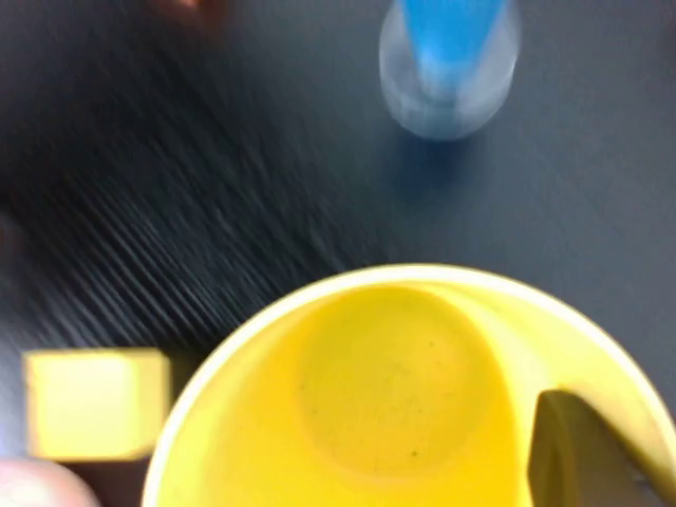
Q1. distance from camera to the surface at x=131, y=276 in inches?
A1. 11.6 inches

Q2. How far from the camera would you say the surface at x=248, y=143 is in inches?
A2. 11.8 inches

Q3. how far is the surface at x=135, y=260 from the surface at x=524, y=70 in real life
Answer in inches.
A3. 7.8 inches

